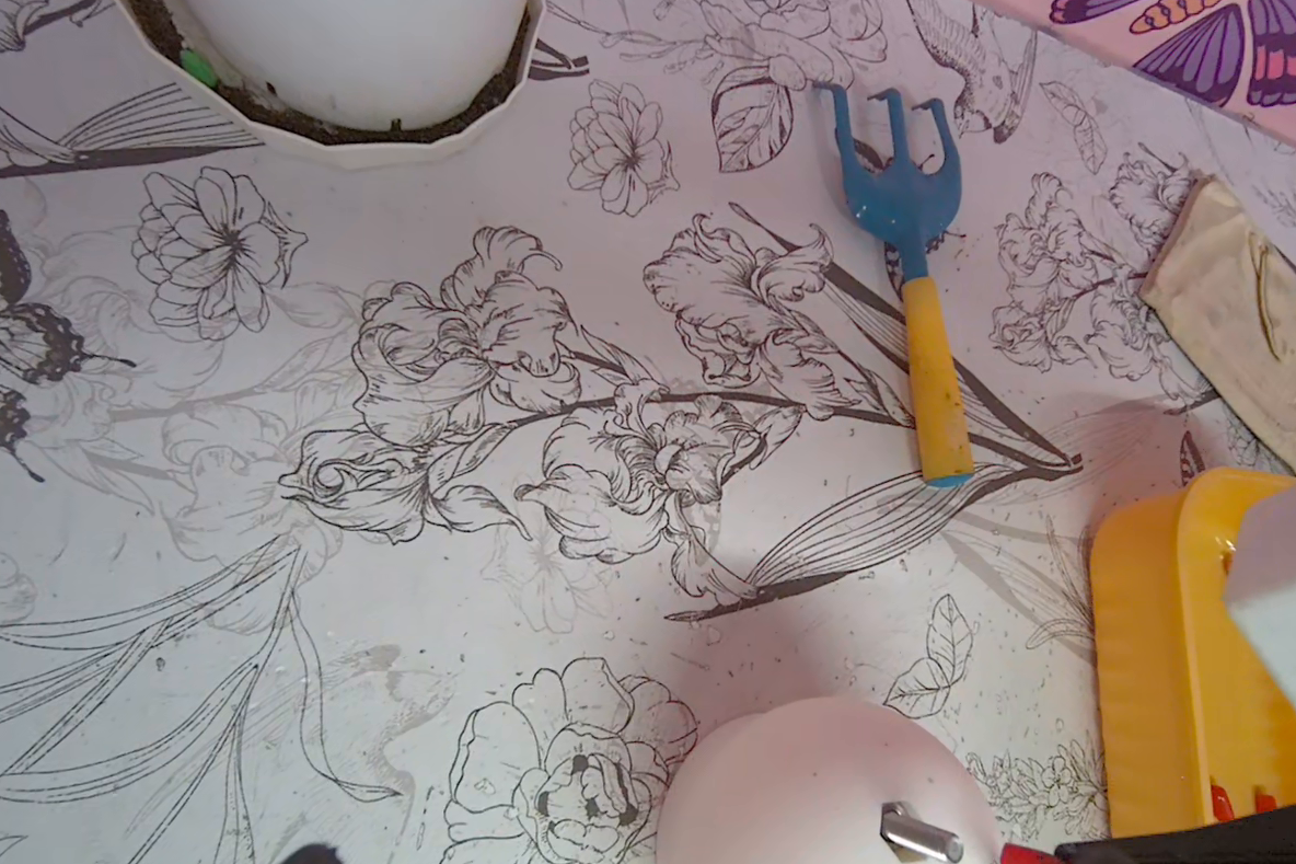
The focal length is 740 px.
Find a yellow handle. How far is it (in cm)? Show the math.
Location: (934, 380)
Endpoints: (920, 277), (951, 485)
Size in pixels = √((951 − 920)² + (485 − 277)²) = 210 px
Actual size ≈ 10.4 cm
Distance from the camera = focal length × actual size / size in pixels = 740 × 10.4 / 210 = 36.6 cm
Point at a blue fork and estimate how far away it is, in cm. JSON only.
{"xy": [904, 202], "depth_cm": 39.2}
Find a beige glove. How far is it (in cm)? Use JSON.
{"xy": [1225, 292], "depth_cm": 51.6}
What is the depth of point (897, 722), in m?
0.258
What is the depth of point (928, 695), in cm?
36.5
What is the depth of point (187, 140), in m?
0.280
